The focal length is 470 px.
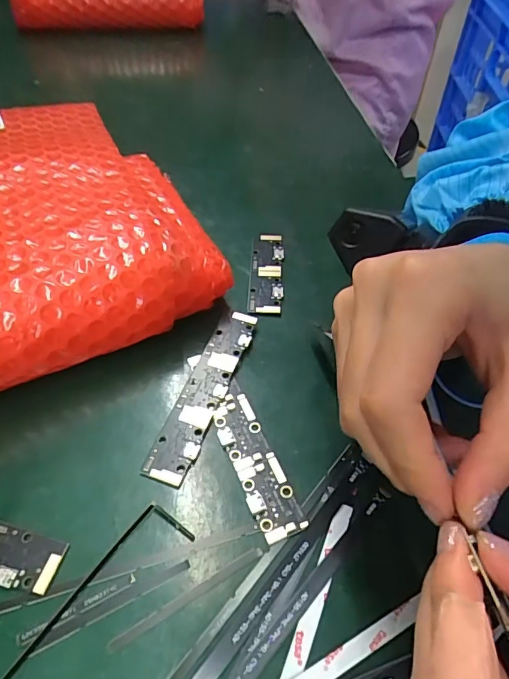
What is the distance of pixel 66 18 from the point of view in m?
0.50

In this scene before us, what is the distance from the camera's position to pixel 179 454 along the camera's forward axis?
0.23 m

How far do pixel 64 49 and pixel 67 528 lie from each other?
0.51m

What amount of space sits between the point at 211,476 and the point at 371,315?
0.12m

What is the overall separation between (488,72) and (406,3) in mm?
142

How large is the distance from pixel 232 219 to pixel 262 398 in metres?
0.16

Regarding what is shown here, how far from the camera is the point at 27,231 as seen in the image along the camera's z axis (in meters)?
0.25

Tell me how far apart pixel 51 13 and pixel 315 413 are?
52.0cm

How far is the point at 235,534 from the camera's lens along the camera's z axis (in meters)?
0.21

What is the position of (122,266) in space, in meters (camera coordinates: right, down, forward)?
(-0.069, -0.038, 0.245)

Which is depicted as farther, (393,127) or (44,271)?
(393,127)

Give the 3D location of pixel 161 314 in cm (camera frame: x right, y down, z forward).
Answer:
(-5.1, -1.4, 25.6)

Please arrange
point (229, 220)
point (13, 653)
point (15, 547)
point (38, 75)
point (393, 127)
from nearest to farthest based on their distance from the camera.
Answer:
point (13, 653) → point (15, 547) → point (229, 220) → point (38, 75) → point (393, 127)

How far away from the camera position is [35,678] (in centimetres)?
17.6

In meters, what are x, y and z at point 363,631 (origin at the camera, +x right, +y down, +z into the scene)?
(0.044, 0.117, 0.190)

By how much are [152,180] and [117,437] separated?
0.17 m

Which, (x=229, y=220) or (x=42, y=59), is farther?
(x=42, y=59)

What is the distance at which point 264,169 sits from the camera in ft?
1.29

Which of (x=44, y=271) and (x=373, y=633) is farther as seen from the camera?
(x=44, y=271)

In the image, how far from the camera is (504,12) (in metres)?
0.46

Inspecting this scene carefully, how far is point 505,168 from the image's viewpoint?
252 millimetres

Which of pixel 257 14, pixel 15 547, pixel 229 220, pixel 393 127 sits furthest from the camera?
pixel 393 127

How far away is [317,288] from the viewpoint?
0.31m
